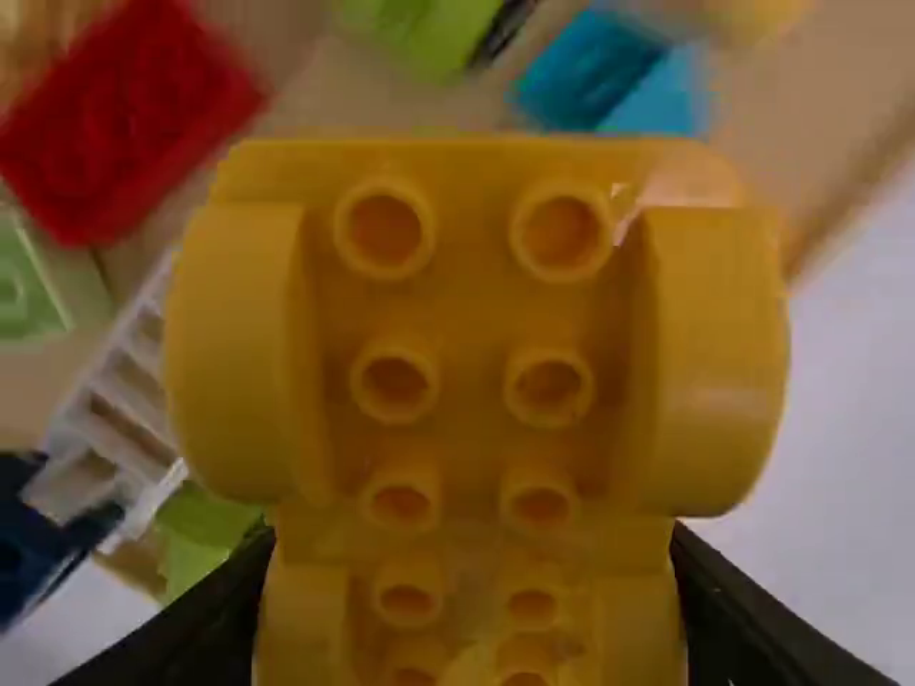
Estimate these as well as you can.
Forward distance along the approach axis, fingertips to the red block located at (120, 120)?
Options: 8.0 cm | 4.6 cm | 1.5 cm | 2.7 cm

8.0 cm

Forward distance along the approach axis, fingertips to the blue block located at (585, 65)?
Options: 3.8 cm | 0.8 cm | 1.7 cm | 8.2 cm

8.2 cm

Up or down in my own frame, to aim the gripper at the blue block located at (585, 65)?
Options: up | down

up

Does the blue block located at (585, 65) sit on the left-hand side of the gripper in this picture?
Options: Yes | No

No

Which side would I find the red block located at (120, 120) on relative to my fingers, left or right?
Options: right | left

left

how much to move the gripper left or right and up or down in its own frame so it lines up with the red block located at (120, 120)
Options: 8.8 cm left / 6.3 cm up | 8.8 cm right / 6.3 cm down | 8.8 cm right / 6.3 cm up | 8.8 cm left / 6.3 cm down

8.8 cm left / 6.3 cm up

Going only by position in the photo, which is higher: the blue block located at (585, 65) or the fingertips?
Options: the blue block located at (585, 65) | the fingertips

the blue block located at (585, 65)

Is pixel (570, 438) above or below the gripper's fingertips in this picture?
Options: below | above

above

